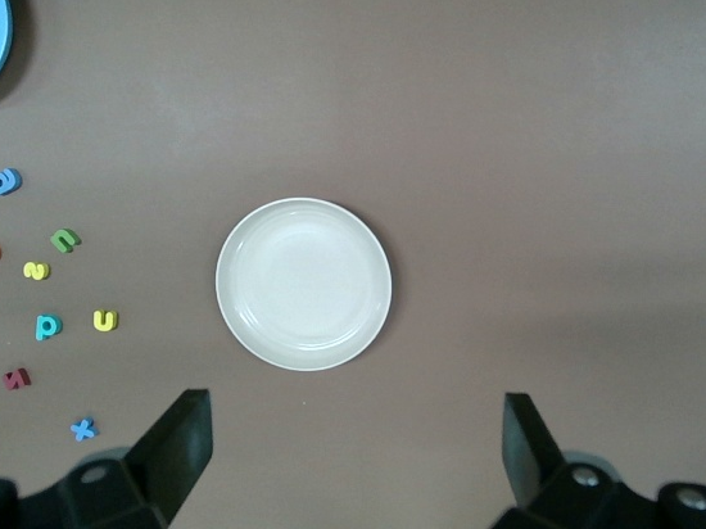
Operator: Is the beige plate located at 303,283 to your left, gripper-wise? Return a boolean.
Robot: true
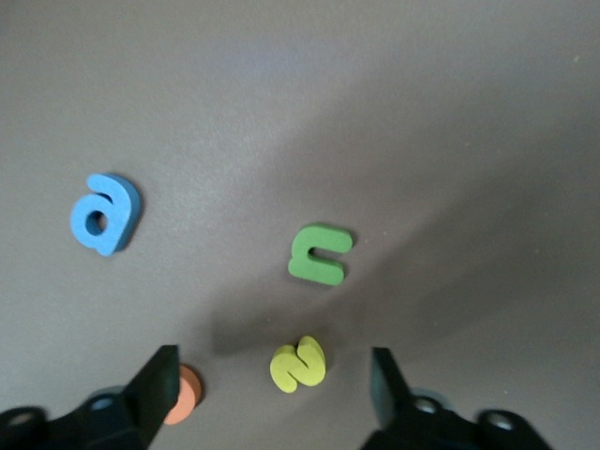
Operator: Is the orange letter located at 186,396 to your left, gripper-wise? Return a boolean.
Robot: true
